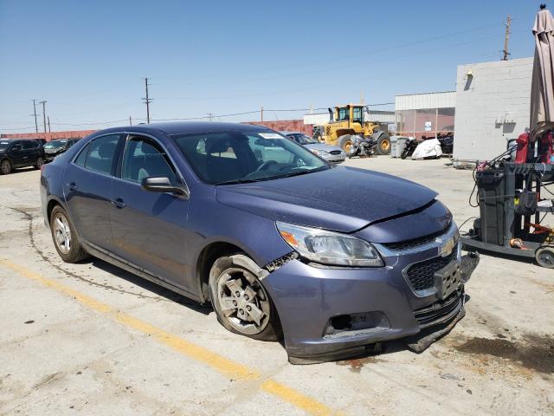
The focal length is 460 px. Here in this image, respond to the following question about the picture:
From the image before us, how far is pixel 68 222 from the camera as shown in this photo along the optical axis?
5145 mm

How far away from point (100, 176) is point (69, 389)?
224 centimetres

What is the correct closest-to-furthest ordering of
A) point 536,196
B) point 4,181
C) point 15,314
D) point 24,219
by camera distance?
1. point 15,314
2. point 536,196
3. point 24,219
4. point 4,181

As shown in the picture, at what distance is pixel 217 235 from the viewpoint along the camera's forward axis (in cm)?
321

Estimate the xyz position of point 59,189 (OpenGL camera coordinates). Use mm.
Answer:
(-2476, 212, -5180)

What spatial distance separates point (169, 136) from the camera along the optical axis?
3945 millimetres

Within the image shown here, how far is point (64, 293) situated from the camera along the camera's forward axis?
452 centimetres

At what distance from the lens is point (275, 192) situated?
10.7ft

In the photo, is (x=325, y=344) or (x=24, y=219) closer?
(x=325, y=344)

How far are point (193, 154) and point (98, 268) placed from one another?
2317mm

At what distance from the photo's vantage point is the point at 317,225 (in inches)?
112

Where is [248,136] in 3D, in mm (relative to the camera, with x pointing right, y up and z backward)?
(-276, 679, -4332)

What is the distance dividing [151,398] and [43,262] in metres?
3.65

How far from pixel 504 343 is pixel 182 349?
233cm

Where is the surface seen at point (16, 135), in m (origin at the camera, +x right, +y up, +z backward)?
(-44.44, 12.35, -77.81)

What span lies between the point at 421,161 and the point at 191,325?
20.1 meters

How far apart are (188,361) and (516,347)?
231cm

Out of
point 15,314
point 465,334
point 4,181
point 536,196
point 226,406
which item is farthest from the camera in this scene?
point 4,181

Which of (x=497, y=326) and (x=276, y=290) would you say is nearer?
(x=276, y=290)

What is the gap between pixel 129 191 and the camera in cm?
405

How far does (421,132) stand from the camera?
31719 millimetres

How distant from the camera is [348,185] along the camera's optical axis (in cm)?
353

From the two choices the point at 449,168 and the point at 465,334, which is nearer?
the point at 465,334
